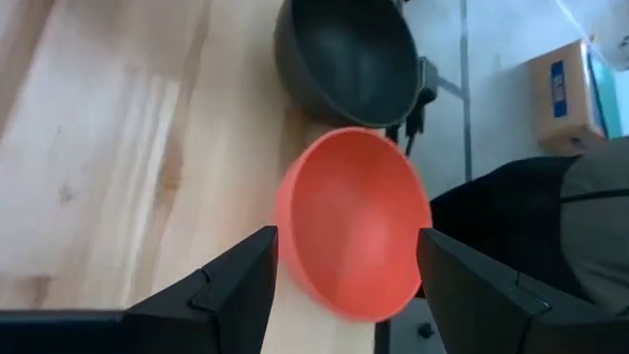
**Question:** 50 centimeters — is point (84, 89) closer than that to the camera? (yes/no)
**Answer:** yes

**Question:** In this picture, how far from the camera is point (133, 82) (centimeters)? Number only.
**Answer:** 26.3

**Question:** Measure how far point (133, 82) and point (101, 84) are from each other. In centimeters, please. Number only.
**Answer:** 2.1

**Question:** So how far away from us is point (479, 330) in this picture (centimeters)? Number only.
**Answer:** 7.1

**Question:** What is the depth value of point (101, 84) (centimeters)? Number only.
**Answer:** 25.0

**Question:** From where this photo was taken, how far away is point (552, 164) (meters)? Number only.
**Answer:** 0.648

